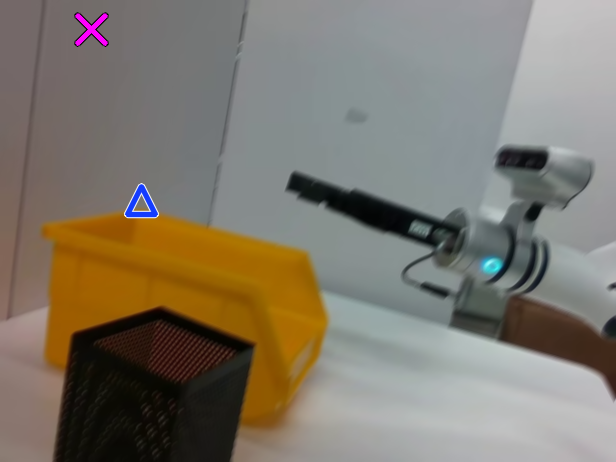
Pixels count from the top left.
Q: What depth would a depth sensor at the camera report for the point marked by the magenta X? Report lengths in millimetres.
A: 574 mm
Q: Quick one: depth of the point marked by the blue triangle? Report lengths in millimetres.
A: 732 mm
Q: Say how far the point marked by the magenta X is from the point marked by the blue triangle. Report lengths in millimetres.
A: 223 mm
